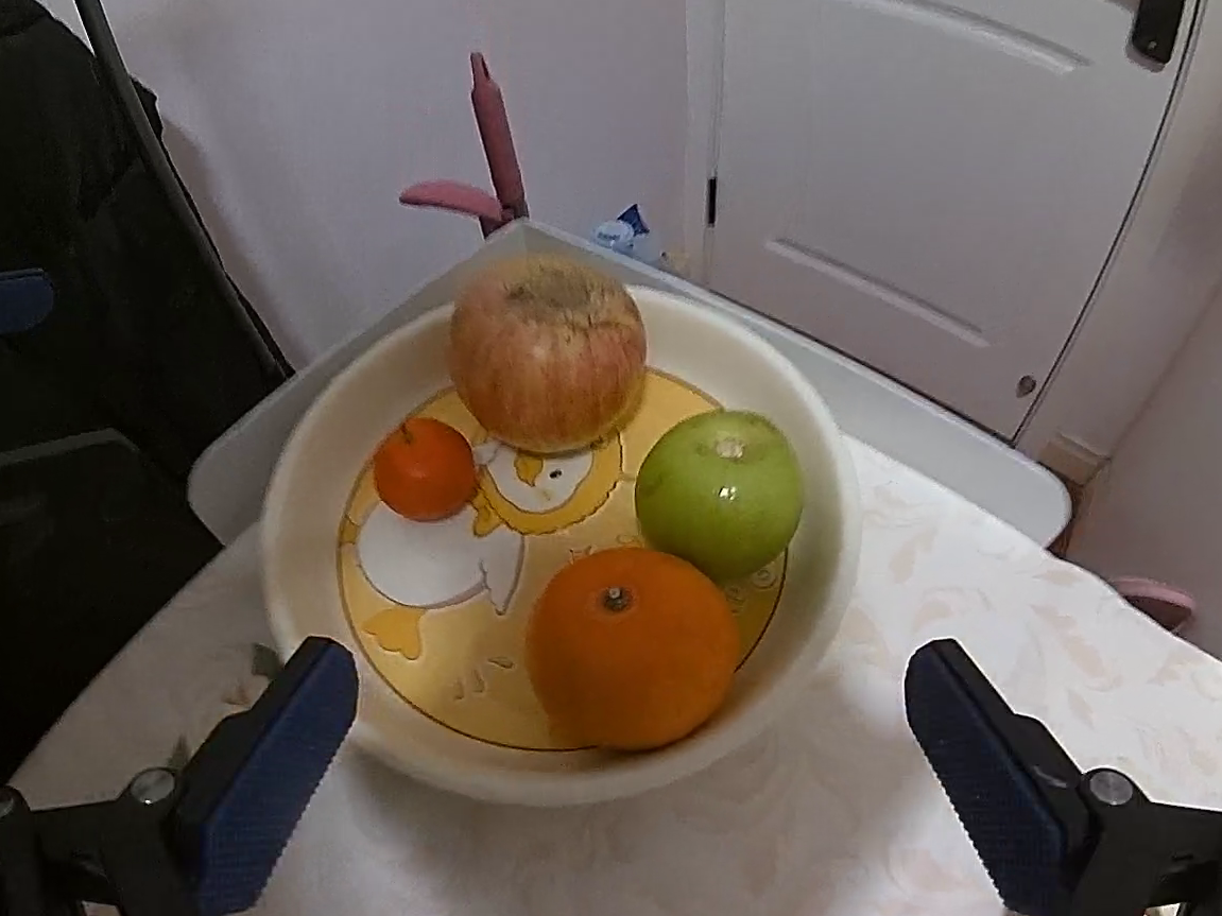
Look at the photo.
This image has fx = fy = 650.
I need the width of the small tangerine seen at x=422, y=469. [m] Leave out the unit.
0.036
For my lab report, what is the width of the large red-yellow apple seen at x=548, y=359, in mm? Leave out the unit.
68
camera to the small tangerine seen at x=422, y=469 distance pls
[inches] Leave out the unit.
8.3
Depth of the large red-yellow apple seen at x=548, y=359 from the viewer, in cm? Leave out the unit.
19.8
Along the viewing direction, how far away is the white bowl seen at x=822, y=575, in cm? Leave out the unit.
19.0
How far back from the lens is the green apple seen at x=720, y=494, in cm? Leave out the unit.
18.3
